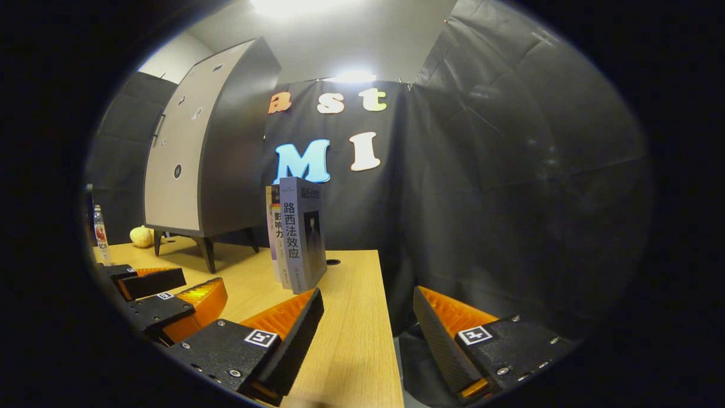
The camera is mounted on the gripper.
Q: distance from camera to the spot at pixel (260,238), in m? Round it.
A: Roughly 0.90 m from the viewpoint.
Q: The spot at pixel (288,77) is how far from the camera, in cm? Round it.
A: 112 cm from the camera.
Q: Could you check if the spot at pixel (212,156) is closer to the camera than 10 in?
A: nope
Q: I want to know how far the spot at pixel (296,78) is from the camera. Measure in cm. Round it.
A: Roughly 113 cm.
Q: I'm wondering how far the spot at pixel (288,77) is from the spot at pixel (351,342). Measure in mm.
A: About 1759 mm apart.
